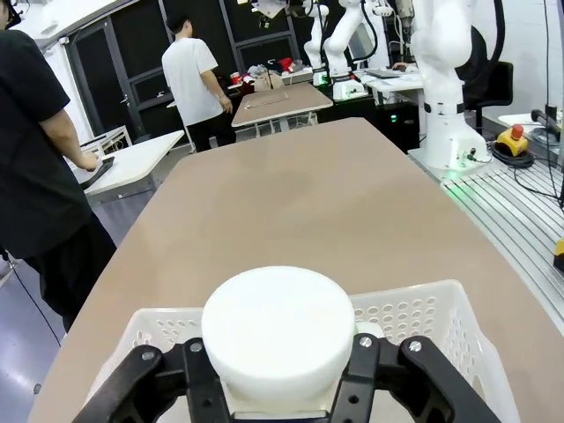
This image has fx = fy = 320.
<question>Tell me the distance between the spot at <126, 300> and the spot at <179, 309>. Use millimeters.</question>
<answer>202 millimeters.</answer>
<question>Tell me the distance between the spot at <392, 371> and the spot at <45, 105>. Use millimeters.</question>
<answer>935 millimeters.</answer>
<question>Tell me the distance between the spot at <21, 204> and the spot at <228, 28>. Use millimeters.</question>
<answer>4091 millimeters.</answer>
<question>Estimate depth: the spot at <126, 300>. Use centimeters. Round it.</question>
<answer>41 centimeters.</answer>
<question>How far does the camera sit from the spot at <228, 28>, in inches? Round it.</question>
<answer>151 inches.</answer>
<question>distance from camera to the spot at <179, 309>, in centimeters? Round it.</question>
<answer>26 centimeters.</answer>
